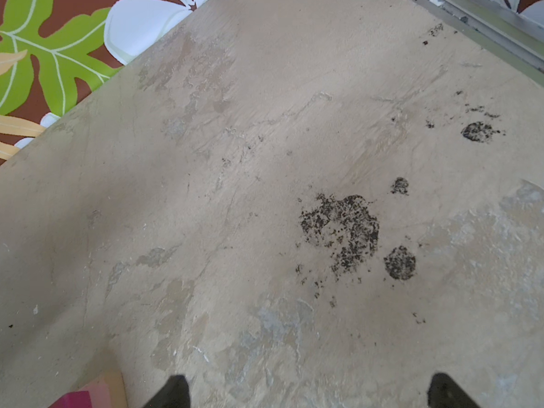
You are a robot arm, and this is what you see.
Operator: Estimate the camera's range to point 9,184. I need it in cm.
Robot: Approximately 40.2 cm.
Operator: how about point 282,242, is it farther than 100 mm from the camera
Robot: yes
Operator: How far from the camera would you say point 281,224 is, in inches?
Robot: Somewhere near 8.7 in.
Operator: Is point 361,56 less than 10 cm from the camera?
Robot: no
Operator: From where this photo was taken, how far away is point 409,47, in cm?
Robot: About 23.8 cm from the camera.
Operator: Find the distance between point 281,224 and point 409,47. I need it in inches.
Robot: Close to 6.5 in.
